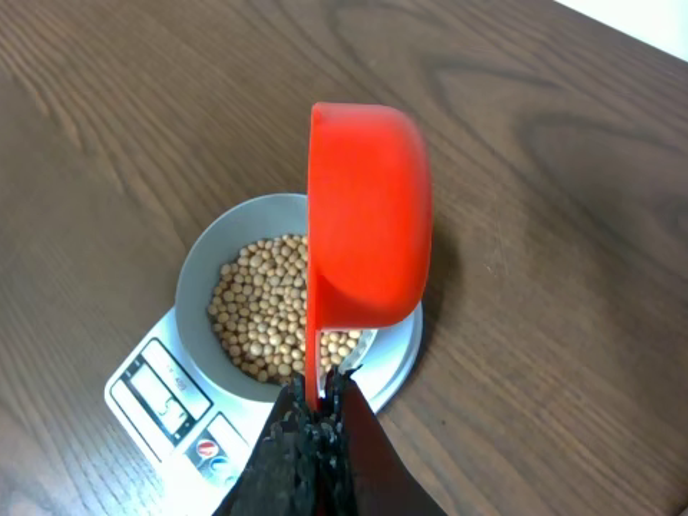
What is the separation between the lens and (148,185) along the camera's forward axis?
1.273 ft

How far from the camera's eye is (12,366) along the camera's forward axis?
0.356 m

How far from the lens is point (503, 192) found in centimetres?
34.2

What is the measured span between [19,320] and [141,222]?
13.1 centimetres

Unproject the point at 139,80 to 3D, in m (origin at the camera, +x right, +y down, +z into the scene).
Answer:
(-0.194, -0.168, 0.424)

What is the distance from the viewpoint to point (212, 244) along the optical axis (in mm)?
280

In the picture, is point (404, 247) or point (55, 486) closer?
point (404, 247)

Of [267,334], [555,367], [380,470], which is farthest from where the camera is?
[555,367]

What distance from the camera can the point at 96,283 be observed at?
367 millimetres

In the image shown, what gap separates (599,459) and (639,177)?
0.187m

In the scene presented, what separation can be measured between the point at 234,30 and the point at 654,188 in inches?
14.37

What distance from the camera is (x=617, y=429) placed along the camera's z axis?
289 mm

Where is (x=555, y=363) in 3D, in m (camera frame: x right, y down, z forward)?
(0.133, 0.066, 0.304)

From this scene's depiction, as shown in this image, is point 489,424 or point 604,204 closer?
point 489,424

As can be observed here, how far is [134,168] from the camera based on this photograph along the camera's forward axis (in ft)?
1.296

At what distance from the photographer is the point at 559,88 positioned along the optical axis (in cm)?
36.0

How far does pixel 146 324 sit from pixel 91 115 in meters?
0.218

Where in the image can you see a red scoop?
(370, 215)
